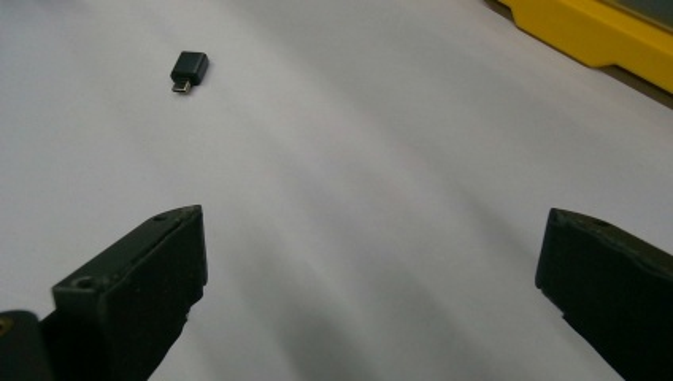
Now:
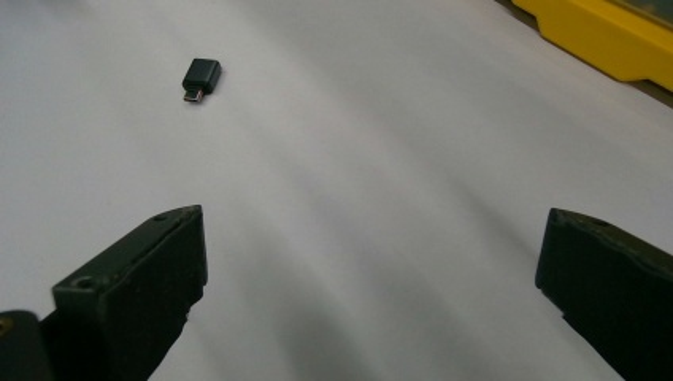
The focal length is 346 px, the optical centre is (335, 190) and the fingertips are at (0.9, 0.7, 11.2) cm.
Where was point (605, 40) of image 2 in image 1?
[574, 27]
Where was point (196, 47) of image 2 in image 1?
[184, 40]
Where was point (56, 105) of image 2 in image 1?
[48, 99]
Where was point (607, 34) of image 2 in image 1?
[575, 21]
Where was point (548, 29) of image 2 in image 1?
[522, 19]
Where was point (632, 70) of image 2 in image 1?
[600, 56]
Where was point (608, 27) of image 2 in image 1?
[576, 15]
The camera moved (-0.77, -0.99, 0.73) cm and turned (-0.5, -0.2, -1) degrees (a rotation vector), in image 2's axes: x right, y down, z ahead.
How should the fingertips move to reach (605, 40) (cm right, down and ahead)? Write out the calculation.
Same point in image 1: (574, 27)
Lens distortion: small
Corrected for the turn = (574, 27) rotated by (0.5, 0.2, 1) degrees = (580, 27)
Shift in x = 580 - 605 = -25 px
Pixels from centre = 580 - 335 = 245 px
Depth = (focal length * move right - pixels from centre * move ahead) / shift = (346 * (-0.77) - 245 * 0.73) / (-25) = (-266.42 - 178.85) / (-25) = -445.27 / (-25) = 17.8 cm
Right of the camera = (x - centre x) * depth / focal length = (605 - 335) * 17.8 / 346 = 13.9 cm
Down from the camera = (y - centre y) * depth / focal length = (40 - 190) * 17.8 / 346 = -7.7 cm
From the fingertips = (right, down, depth) - fingertips = (13.9, -7.7, 17.8) - (0.9, 0.7, 11.2) = (13.0, -8.4, 6.6) cm
Is that point where the fingertips would close? no
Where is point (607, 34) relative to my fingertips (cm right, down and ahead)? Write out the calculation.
Same point in image 1: (575, 21)
Lens distortion: small
Corrected for the turn = (575, 21) rotated by (0.5, 0.2, 1) degrees = (581, 21)
Shift in x = 581 - 607 = -26 px
Pixels from centre = 581 - 335 = 246 px
Depth = (focal length * move right - pixels from centre * move ahead) / shift = (346 * (-0.77) - 246 * 0.73) / (-26) = (-266.42 - 179.58) / (-26) = -446 / (-26) = 17.2 cm
Right of the camera = (x - centre x) * depth / focal length = (607 - 335) * 17.2 / 346 = 13.5 cm
Down from the camera = (y - centre y) * depth / focal length = (34 - 190) * 17.2 / 346 = -7.8 cm
From the fingertips = (right, down, depth) - fingertips = (13.5, -7.8, 17.2) - (0.9, 0.7, 11.2) = (12.6, -8.5, 6.0) cm
Is that point where the fingertips would close? no
